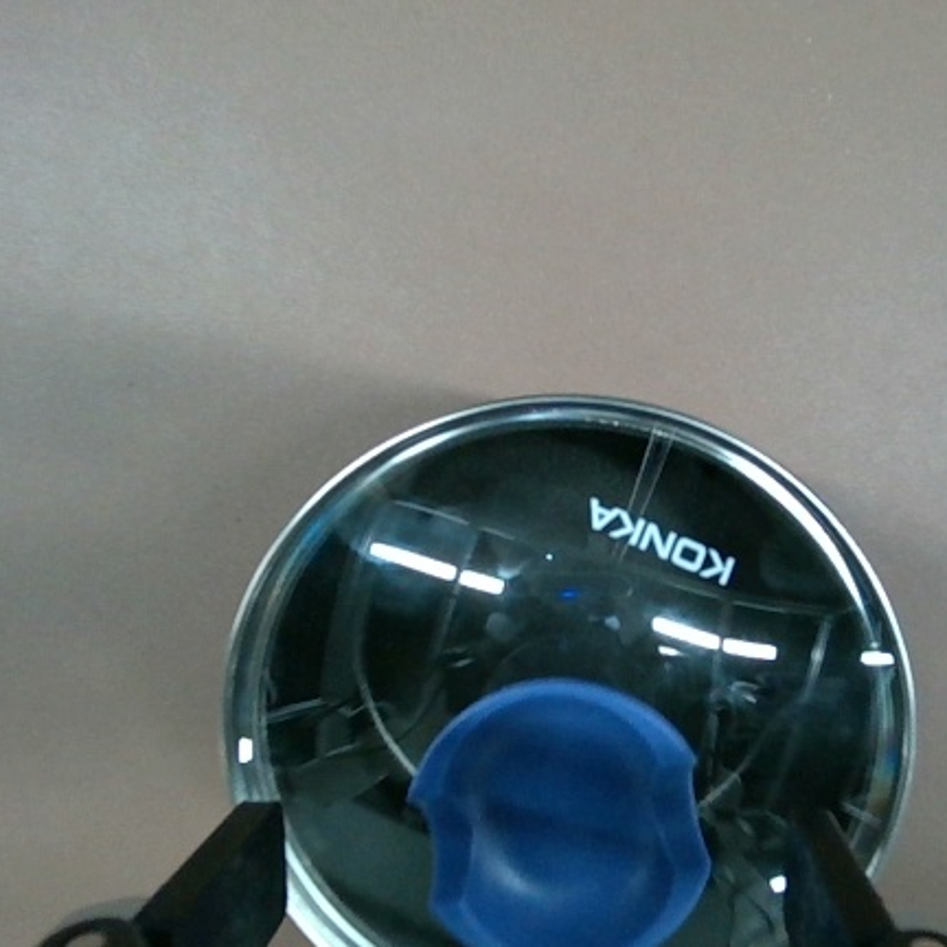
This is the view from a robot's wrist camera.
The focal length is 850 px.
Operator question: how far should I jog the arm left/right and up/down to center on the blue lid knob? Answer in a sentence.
In the plane perpendicular to the gripper's axis, the tool must move to align with the blue lid knob by 0.5 centimetres to the right and 0.5 centimetres up.

